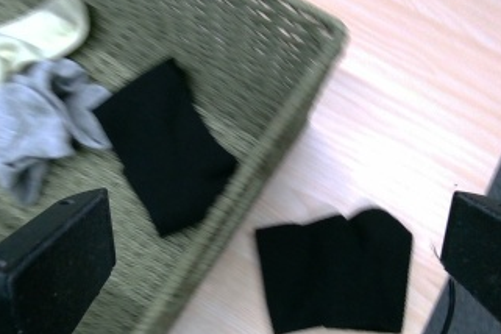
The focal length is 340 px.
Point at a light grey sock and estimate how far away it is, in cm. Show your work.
Position in the image: (38, 111)
Edges: (11, 79), (66, 155)
Apparent size = √((66 − 11)² + (155 − 79)²) = 94 px
Actual size ≈ 7.0 cm
Distance from the camera = focal length × actual size ÷ apparent size = 340 × 7.0 ÷ 94 = 25.3 cm
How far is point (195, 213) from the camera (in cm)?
25.7
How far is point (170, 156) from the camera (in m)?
0.273
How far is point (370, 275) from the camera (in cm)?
25.2
